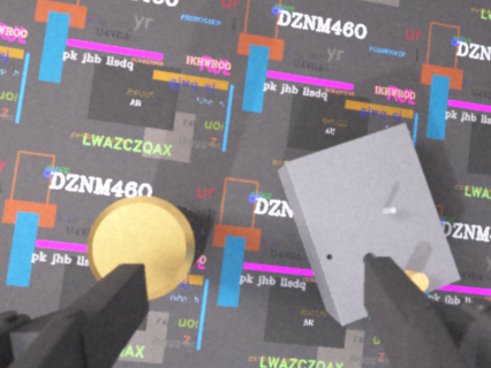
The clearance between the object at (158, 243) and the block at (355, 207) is 72 millimetres.
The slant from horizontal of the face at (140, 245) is 0°.
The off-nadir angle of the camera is 6°.
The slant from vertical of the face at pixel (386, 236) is 90°.
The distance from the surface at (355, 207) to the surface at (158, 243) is 153 millimetres.
